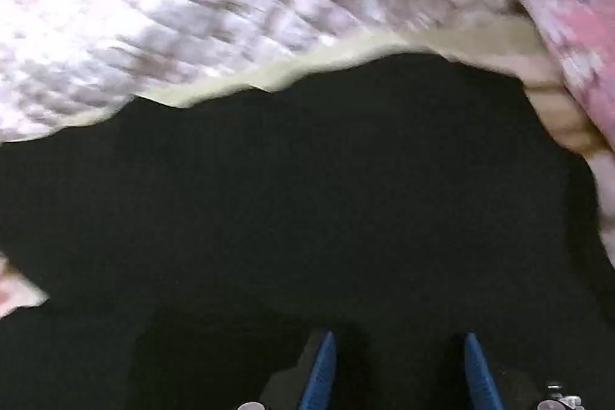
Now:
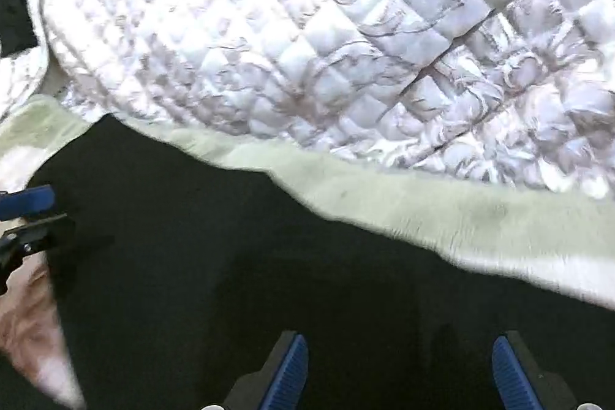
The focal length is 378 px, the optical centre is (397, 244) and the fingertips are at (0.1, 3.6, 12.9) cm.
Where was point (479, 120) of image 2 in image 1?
[267, 24]
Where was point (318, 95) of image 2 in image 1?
[158, 50]
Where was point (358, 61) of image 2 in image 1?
[180, 14]
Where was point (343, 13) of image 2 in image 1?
out of view
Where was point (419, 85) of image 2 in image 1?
[224, 17]
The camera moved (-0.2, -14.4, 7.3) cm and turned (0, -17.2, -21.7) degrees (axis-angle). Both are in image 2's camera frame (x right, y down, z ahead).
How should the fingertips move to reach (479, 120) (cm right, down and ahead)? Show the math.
Match in image 1: (267, 24)
Lens distortion: too large to triangulate
Estimated depth: about 25.0 cm
Right of the camera: about 5.7 cm
Down from the camera: about -8.7 cm
From the fingertips = (right, down, depth) - fingertips = (5.7, -8.7, 25.0) - (0.1, 3.6, 12.9) = (5.6, -12.3, 12.1) cm
Between the fingers? no
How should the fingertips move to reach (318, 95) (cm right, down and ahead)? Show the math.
Match in image 1: (158, 50)
Lens distortion: too large to triangulate
Estimated depth: about 26.4 cm
Right of the camera: about -6.0 cm
Down from the camera: about -11.2 cm
From the fingertips = (right, down, depth) - fingertips = (-6.0, -11.2, 26.4) - (0.1, 3.6, 12.9) = (-6.1, -14.8, 13.5) cm
Between the fingers? no
